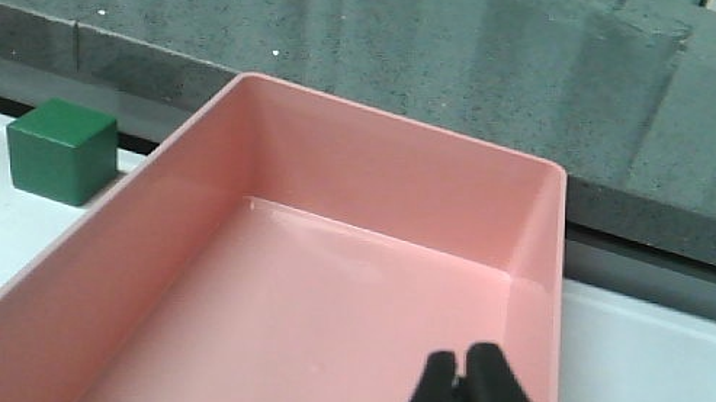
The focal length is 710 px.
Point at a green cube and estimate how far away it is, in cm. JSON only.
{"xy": [64, 142], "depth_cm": 47.8}
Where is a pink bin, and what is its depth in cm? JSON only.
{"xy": [212, 350], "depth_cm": 42.0}
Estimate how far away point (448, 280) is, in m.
0.531
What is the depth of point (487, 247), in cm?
54.9
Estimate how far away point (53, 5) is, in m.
0.526
